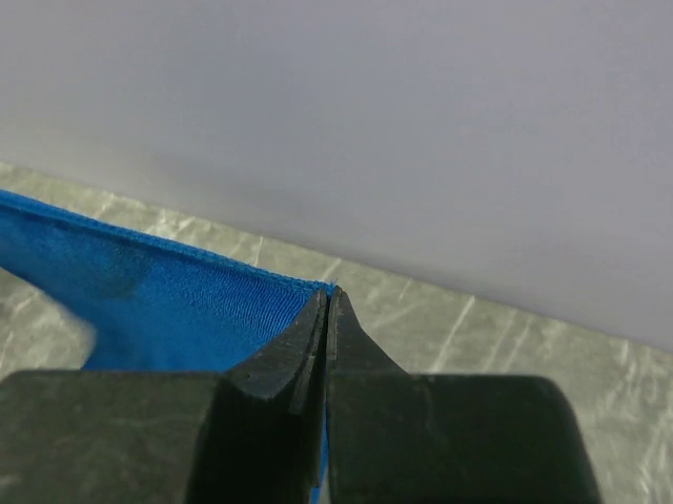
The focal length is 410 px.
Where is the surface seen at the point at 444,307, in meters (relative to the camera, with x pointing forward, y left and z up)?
(0.438, -0.106, -0.060)

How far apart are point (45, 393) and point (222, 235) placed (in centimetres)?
45.2

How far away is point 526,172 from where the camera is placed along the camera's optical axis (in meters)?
0.277

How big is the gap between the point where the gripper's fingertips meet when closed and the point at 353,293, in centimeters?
29.5

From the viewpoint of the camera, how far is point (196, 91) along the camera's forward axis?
0.303m

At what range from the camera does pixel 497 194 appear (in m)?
0.302

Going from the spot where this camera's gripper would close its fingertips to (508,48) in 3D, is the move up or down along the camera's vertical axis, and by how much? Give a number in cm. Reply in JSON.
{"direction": "up", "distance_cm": 12.2}

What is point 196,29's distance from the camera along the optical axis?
0.254 meters

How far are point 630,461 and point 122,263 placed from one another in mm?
453

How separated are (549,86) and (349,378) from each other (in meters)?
0.239

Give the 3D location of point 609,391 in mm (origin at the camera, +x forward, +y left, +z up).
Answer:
(403, -261, -139)

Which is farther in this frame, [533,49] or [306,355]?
[533,49]

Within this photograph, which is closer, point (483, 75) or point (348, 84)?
point (483, 75)

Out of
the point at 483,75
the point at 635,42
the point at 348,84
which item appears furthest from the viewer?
the point at 348,84

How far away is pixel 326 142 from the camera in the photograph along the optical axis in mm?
309

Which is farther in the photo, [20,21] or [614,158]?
[20,21]

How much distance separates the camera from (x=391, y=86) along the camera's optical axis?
0.820 feet

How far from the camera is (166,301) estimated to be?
0.194 metres

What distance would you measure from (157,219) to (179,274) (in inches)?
12.89

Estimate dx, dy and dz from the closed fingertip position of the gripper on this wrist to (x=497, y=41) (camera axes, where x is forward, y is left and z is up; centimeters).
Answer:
(5.8, -8.3, 12.4)

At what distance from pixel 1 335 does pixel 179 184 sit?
9.30 inches

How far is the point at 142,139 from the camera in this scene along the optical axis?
1.234 ft

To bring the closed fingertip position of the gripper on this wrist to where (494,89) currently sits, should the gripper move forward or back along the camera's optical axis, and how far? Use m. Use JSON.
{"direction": "forward", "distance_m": 0.083}

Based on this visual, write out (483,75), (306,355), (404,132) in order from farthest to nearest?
(404,132) → (483,75) → (306,355)

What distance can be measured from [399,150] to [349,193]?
0.242 ft

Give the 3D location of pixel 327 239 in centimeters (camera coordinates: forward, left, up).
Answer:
(44.0, 1.8, 1.1)

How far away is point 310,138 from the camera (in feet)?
1.017
